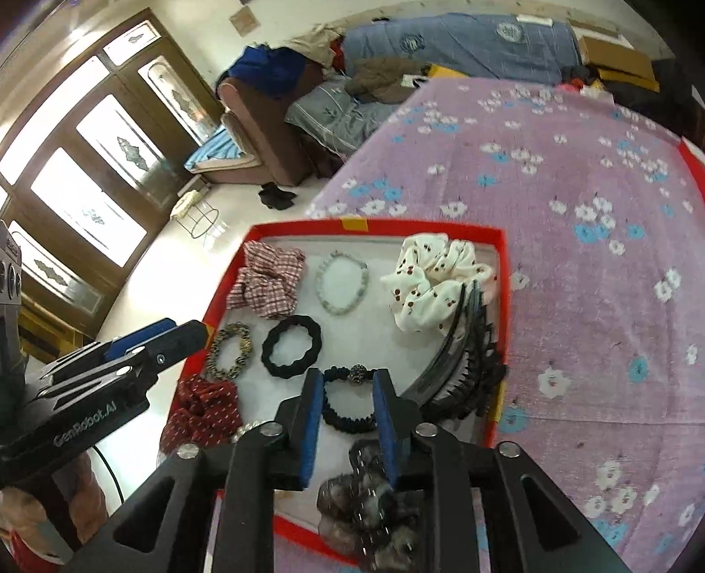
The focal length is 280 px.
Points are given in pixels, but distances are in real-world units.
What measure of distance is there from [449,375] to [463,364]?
0.81 inches

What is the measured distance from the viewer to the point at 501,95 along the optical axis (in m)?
0.372

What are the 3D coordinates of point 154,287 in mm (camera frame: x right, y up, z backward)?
(-1808, 18, -2058)

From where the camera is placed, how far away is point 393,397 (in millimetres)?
96

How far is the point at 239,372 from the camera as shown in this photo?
233mm

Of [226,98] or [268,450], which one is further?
[226,98]

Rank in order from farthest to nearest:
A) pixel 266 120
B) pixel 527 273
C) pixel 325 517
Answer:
pixel 266 120 → pixel 527 273 → pixel 325 517

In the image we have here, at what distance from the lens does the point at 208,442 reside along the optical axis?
0.173 meters

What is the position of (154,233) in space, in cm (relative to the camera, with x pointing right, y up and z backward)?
(-236.0, 68.0, -265.1)

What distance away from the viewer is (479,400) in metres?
0.142

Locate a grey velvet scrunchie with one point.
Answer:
(373, 503)

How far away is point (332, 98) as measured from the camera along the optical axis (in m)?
1.367

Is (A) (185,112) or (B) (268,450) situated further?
(A) (185,112)

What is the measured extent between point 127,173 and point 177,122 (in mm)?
841

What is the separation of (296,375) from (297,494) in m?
0.098

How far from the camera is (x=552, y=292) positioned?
186 mm

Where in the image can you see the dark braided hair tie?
(350, 408)

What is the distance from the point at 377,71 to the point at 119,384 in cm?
179.0

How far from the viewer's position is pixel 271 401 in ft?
0.688
